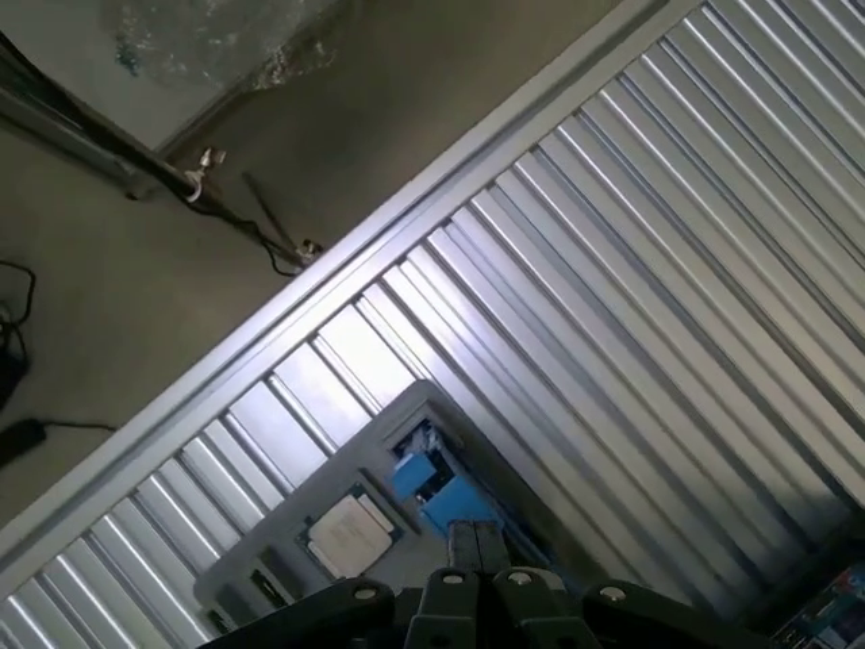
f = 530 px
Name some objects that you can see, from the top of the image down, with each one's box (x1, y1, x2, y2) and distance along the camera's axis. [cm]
- clear plastic bag: [103, 0, 361, 89], 106.4 cm
- black cable: [0, 31, 299, 277], 36.4 cm
- blue plastic part: [392, 454, 437, 499], 19.5 cm
- blue plastic part: [422, 476, 504, 535], 19.5 cm

